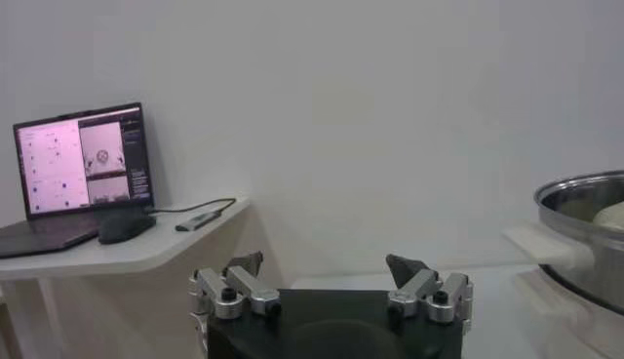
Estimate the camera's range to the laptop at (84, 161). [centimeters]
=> 78.6 cm
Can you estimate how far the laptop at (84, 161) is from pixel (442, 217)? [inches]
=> 33.6 in
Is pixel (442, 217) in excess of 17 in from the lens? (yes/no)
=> yes
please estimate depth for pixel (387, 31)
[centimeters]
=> 64.1 cm
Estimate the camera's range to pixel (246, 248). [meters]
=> 0.776 m
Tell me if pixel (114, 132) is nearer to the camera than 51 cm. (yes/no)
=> no
